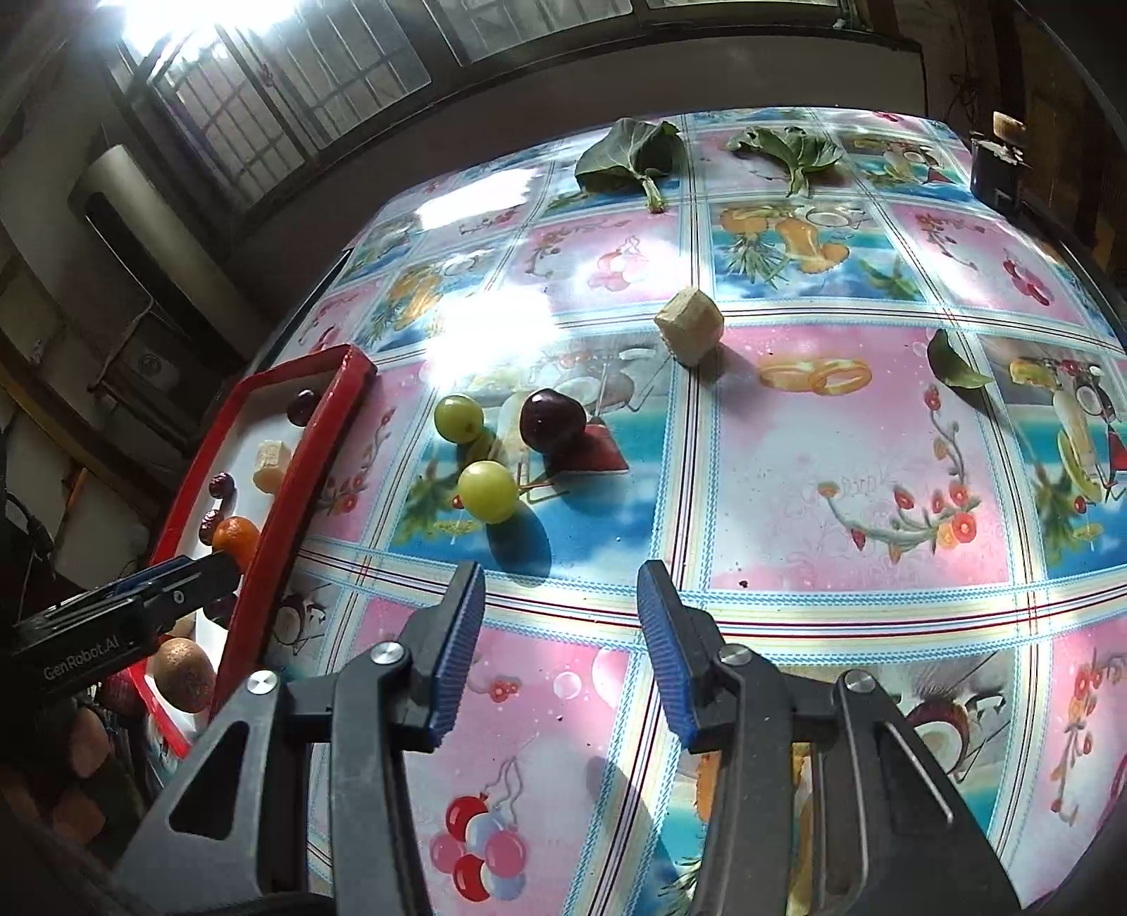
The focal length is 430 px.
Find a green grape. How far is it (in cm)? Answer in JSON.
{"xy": [487, 487], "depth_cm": 16.7}
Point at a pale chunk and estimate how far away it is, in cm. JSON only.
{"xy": [690, 323], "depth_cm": 17.0}
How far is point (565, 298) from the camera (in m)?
0.248
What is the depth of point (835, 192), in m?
0.229
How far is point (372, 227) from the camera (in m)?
0.513
